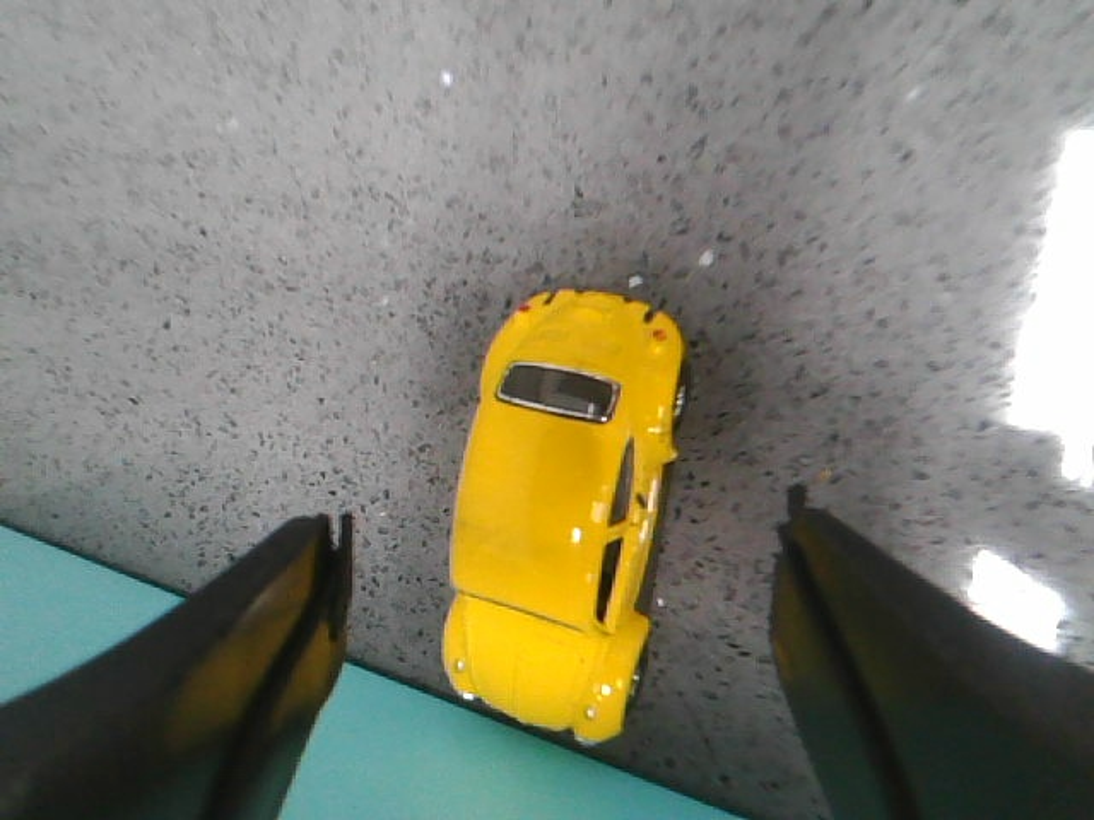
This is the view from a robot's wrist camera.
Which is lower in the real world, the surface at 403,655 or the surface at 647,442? The surface at 403,655.
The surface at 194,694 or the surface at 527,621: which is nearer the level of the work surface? The surface at 527,621.
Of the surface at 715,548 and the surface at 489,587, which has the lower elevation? The surface at 715,548.
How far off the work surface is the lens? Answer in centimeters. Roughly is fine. About 20 centimetres.
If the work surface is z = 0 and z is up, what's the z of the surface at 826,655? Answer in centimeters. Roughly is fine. About 10 centimetres.
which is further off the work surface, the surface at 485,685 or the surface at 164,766 The surface at 164,766.
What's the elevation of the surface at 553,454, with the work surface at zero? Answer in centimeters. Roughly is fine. About 4 centimetres.
